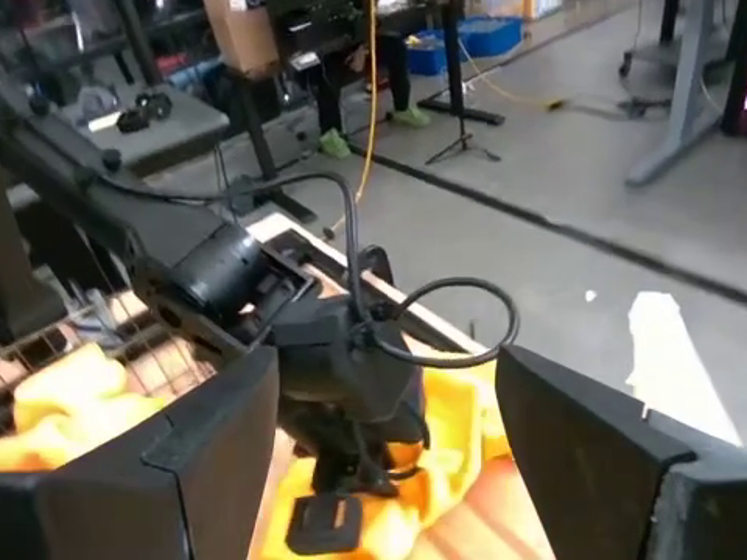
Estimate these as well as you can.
**Question:** Along the approach direction, how far is the orange towel at x=464, y=436 past the fingertips?
**Answer:** About 26.4 centimeters.

**Question:** Quick one: is the orange towel at x=464, y=436 leftward of the tool tip?
**Answer:** No.

**Question:** In the eye-in-hand camera, how far vertically is the orange towel at x=464, y=436 from the gripper's approach line?
**Answer:** 22.0 centimeters down.

